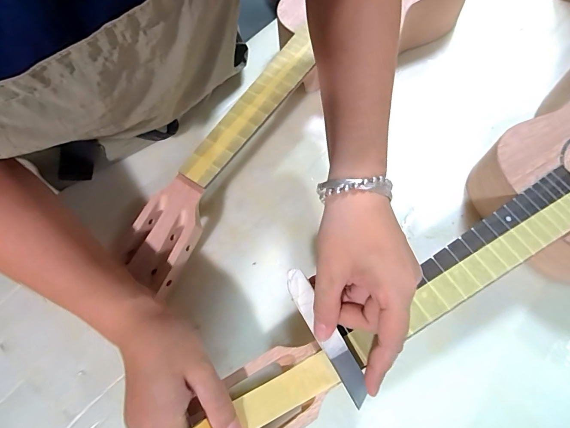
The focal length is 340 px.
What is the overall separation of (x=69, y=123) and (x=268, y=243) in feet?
0.676

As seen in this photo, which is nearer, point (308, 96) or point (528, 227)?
point (528, 227)

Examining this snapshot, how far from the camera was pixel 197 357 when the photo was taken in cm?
24.2

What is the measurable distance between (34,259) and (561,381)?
43.9 cm

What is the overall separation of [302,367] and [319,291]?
0.065 metres

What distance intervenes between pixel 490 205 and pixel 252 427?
0.288 meters

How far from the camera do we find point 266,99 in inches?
13.56

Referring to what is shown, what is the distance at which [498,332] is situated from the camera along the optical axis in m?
0.303

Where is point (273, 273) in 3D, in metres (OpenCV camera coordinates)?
(-0.011, 0.059, 0.338)

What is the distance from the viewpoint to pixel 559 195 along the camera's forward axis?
28.0 cm

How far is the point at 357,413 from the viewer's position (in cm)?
27.8

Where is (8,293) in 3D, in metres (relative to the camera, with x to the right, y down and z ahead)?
(-0.277, 0.080, 0.337)

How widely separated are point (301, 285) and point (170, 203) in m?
0.152

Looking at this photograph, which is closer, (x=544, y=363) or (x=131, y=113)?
(x=131, y=113)

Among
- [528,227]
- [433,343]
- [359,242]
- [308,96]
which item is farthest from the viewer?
[308,96]

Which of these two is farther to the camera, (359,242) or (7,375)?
(7,375)

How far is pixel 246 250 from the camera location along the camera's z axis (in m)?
0.349

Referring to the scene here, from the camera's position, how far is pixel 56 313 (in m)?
0.332

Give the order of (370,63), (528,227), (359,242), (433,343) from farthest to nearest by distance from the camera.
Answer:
(433,343) → (528,227) → (370,63) → (359,242)

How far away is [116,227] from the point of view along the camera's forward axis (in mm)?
356

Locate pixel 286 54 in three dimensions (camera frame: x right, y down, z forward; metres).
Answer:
(0.001, -0.173, 0.367)

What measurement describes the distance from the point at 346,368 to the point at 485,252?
0.143 meters

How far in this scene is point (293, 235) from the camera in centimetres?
35.0
